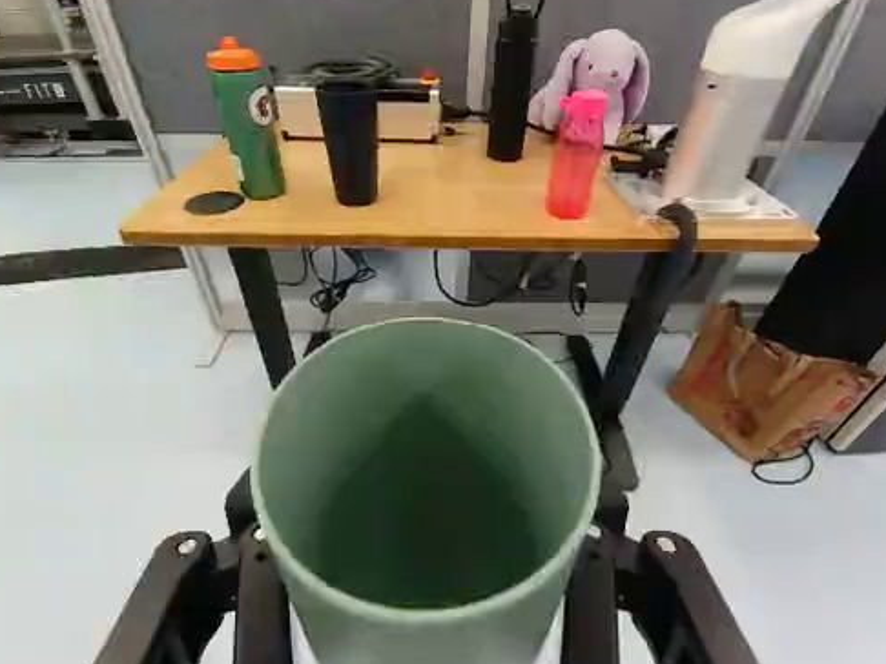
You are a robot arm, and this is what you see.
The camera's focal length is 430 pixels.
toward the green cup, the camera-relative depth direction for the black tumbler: closer
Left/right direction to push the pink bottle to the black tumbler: left.
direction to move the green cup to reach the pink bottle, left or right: right
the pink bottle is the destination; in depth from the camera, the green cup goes farther
